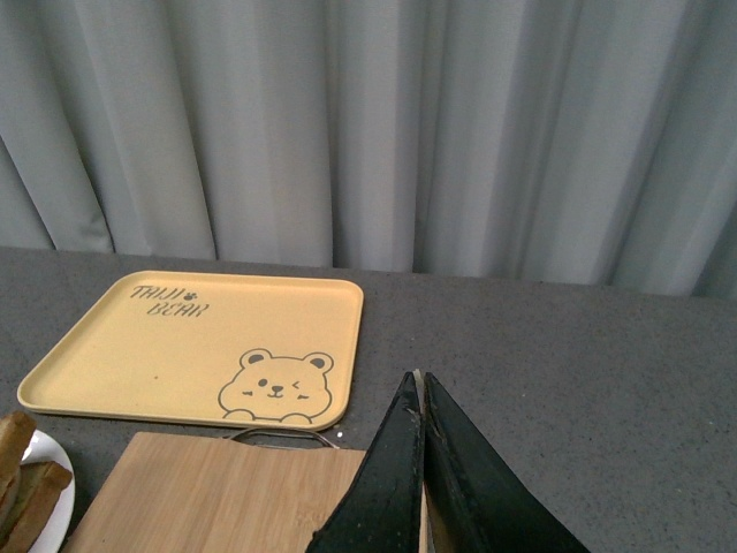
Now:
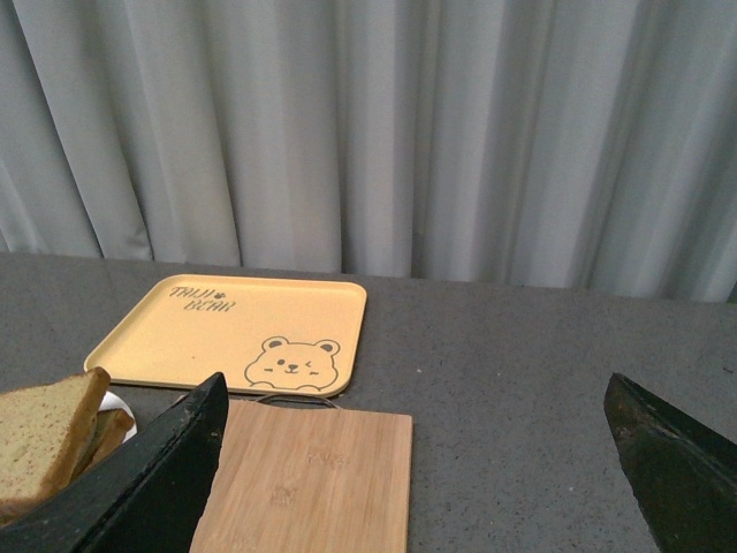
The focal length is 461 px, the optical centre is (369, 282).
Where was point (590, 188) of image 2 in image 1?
[625, 170]
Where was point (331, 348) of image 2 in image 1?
[322, 364]
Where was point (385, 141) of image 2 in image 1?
[384, 112]
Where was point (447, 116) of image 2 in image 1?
[458, 84]
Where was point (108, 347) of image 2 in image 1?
[51, 365]
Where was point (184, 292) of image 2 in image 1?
[148, 292]
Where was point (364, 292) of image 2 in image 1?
[360, 291]
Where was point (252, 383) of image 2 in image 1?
[228, 411]
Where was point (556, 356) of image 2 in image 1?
[589, 371]
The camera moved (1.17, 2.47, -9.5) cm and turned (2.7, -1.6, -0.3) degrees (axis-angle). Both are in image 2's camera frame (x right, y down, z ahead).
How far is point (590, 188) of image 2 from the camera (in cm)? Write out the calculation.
Same point in image 1: (625, 170)
Lens distortion: small
Without the rotation = (625, 170) rotated by (-2.7, 1.6, 0.3) degrees = (640, 193)
Parallax in x = 640 - 590 = 50 px
Pixels from centre = 640 - 369 = 271 px
Depth = (focal length · move right - pixels from centre · move ahead) / parallax = (461 · 1.17 - 271 · (-9.5)) / 50 = (539.37 - (-2574.5)) / 50 = 3113.87 / 50 = 62.3 cm
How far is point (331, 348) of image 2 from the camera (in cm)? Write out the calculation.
Same point in image 1: (322, 364)
Lens distortion: small
Without the rotation = (322, 364) rotated by (-2.7, 1.6, 0.3) degrees = (334, 386)
Parallax in y = 386 - 348 = 38 px
Pixels from centre = 386 - 282 = 104 px
Depth = (focal length · move down - pixels from centre · move ahead) / parallax = (461 · 2.47 - 104 · (-9.5)) / 38 = (1138.67 - (-988)) / 38 = 2126.67 / 38 = 56.0 cm
